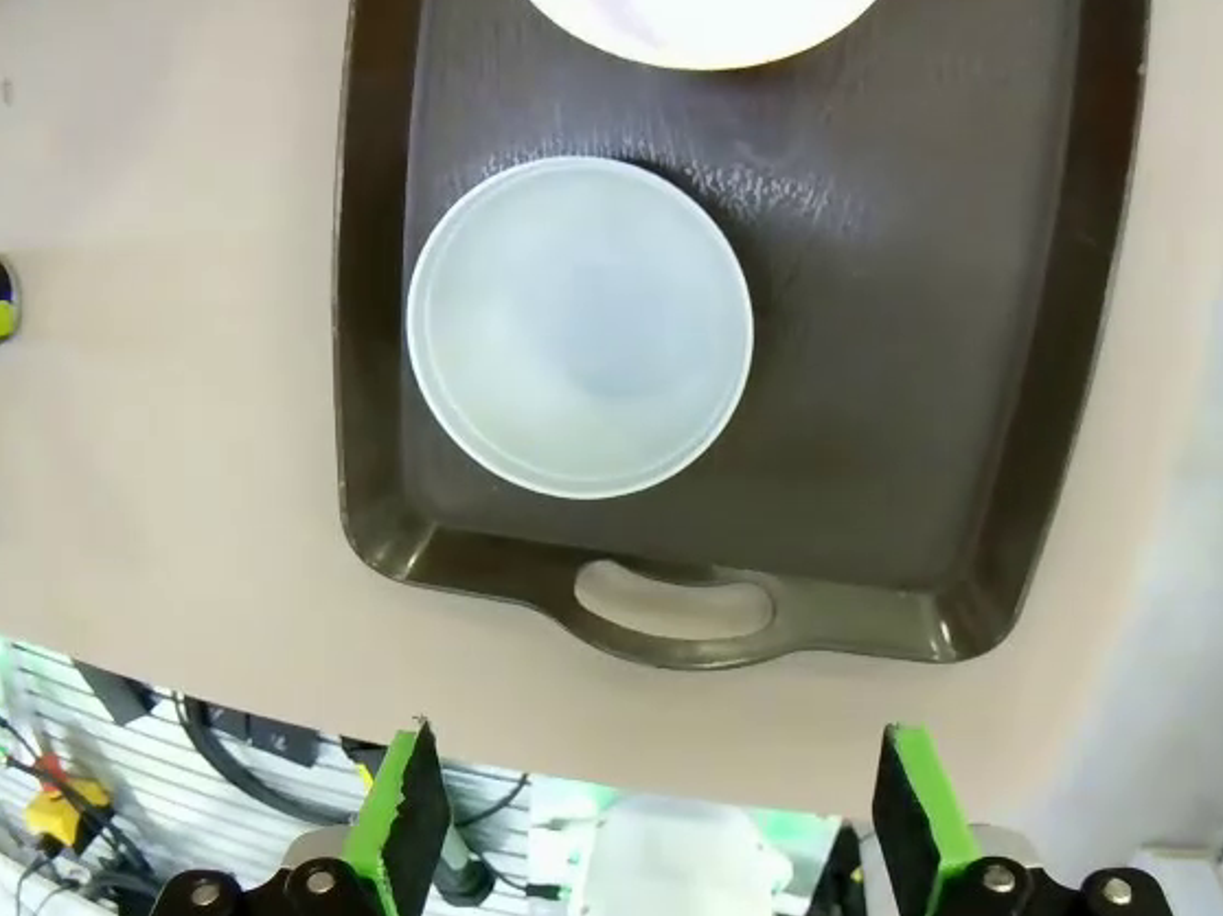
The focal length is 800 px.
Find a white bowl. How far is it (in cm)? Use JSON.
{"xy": [579, 307], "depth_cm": 29.1}
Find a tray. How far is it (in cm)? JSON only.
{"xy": [915, 180], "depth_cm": 26.4}
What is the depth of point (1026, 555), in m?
0.30
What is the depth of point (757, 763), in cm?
39.1
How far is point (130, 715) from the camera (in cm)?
62.3
